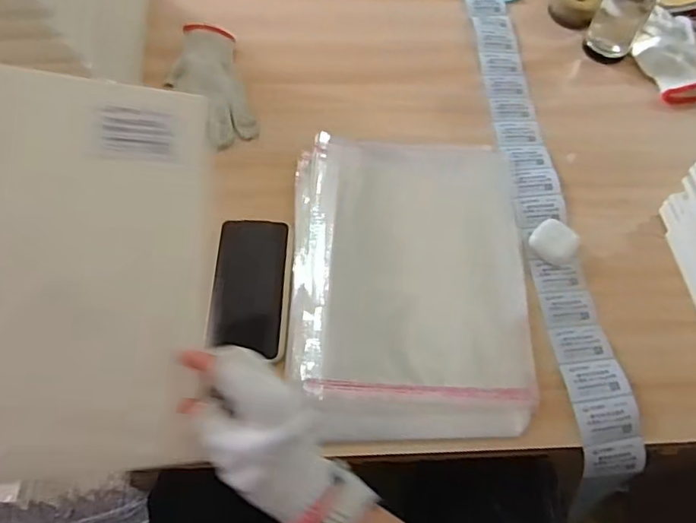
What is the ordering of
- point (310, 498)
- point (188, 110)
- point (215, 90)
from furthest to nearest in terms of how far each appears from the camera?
point (215, 90)
point (188, 110)
point (310, 498)

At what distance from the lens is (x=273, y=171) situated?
0.65 meters

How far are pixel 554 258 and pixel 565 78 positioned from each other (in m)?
0.31

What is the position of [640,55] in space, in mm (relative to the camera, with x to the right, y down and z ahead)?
(387, -273, 740)

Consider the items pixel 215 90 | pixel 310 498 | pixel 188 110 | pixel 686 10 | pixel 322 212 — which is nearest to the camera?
pixel 310 498

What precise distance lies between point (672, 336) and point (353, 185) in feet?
1.25

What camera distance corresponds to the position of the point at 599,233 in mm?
649

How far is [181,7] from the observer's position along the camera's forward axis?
30.69 inches

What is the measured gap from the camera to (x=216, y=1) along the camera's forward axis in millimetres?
800

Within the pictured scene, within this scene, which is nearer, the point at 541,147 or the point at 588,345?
the point at 588,345

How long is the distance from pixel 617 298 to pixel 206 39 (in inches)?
23.24

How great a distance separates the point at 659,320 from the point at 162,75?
65.7 cm

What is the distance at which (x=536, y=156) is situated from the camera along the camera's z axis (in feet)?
2.24

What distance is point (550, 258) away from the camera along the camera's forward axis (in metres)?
0.61

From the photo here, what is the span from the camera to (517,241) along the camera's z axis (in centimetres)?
61.4

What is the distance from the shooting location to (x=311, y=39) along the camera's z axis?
794 mm

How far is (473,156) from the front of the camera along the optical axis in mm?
650

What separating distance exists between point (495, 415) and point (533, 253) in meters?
0.19

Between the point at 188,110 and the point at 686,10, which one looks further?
the point at 686,10

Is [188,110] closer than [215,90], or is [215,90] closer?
[188,110]

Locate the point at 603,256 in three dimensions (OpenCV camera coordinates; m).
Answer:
(0.291, -0.006, 0.636)

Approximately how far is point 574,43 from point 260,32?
437mm

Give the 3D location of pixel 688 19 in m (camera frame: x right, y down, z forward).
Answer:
(0.475, -0.337, 0.779)
